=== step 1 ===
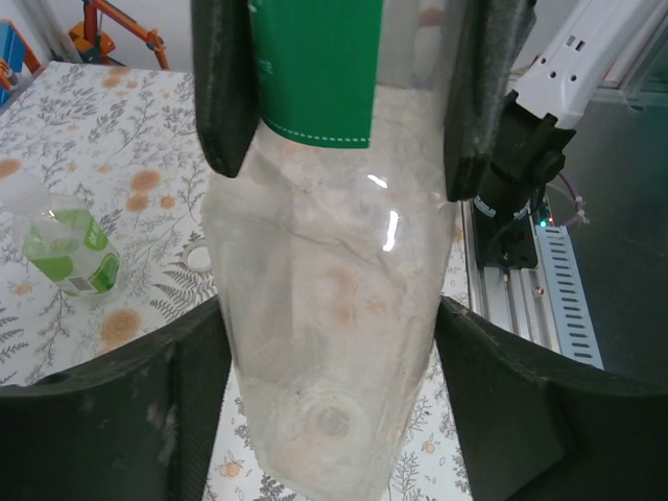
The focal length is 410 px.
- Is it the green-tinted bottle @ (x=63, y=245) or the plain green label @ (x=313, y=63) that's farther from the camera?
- The green-tinted bottle
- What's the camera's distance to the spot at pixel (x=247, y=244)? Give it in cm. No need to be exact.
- 10 centimetres
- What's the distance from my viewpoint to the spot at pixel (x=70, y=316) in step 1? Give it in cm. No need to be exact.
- 44 centimetres
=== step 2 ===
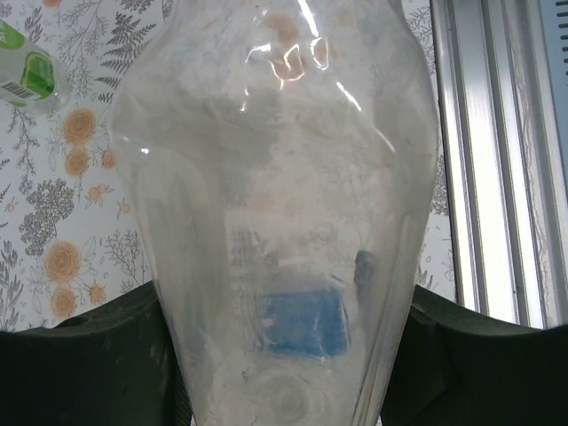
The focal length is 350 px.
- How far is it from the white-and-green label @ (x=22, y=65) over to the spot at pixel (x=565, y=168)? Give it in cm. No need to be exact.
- 50 centimetres
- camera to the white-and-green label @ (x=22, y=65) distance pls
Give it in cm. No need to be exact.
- 33 centimetres
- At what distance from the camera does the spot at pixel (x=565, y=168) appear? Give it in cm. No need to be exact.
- 29 centimetres
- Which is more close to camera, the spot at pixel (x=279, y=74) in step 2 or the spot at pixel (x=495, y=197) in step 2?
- The spot at pixel (x=279, y=74) in step 2
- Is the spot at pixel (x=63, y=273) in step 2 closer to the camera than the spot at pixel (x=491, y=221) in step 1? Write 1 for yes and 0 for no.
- 1
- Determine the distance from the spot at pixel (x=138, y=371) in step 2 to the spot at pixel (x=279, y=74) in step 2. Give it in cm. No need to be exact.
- 22 centimetres
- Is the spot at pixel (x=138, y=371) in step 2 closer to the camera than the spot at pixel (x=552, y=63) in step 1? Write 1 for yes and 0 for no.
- 1
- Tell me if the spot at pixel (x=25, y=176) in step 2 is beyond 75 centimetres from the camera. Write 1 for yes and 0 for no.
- 0
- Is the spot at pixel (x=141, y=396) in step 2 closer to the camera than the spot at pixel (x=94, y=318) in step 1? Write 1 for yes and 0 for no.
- 1
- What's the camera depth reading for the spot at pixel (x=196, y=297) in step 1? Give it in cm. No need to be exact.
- 45 centimetres
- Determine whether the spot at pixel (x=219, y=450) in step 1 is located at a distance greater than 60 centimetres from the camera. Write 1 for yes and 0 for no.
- 0
